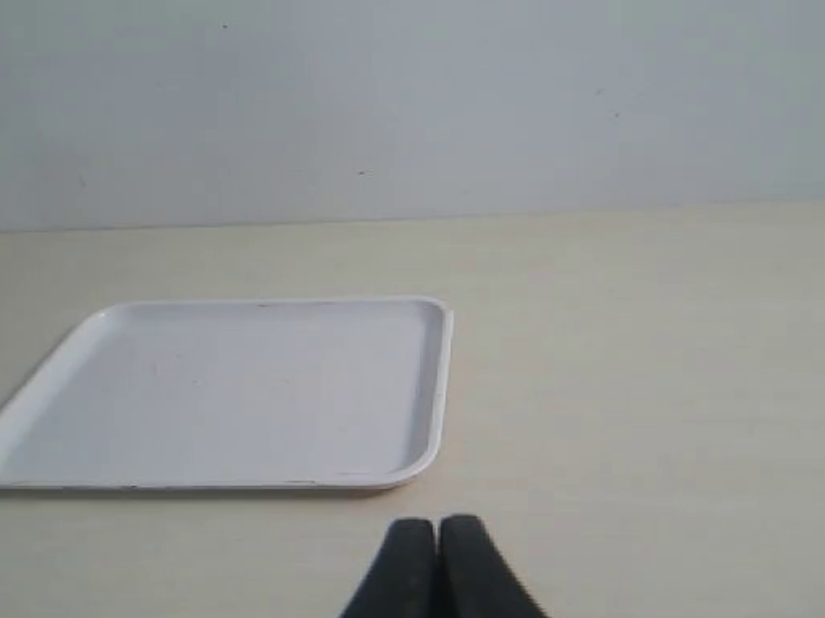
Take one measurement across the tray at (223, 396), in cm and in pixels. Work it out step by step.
Real size ≈ 25.9 cm
Opposite edges: (18, 392), (444, 392)
Size in the image = 444 - 18 = 426 px
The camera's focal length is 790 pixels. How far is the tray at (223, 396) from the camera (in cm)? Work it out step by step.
Distance = focal length * real size / size in the image = 790 * 25.9 / 426 = 48.0 cm
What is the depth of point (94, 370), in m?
0.509
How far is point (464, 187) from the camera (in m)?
0.669
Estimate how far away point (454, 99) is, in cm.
62.3
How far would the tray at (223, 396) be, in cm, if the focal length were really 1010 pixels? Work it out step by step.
Distance = focal length * real size / size in the image = 1010 * 25.9 / 426 = 61.4 cm
